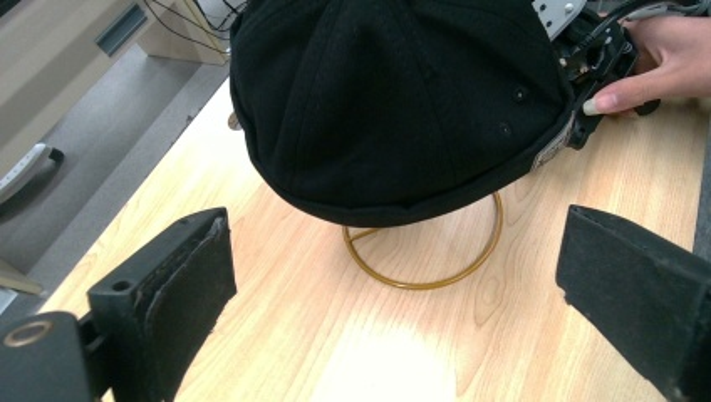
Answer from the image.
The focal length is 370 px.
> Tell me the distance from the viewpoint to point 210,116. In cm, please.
53.8 centimeters
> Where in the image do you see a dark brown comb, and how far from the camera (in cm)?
dark brown comb not found
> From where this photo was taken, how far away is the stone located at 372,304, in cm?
not found
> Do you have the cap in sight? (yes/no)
yes
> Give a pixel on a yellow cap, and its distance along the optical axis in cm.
not in this picture
